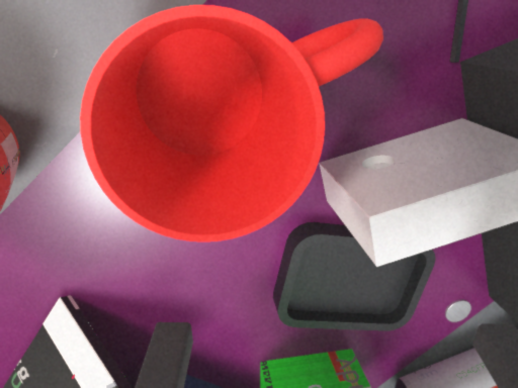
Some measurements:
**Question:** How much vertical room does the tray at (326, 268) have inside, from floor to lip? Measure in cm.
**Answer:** Around 1 centimetre

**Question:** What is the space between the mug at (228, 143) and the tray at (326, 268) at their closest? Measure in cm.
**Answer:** Around 6 centimetres

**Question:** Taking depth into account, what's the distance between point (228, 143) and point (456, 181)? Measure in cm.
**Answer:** Around 10 centimetres

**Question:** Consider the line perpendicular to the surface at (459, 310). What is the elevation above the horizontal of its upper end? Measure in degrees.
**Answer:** Around 90°

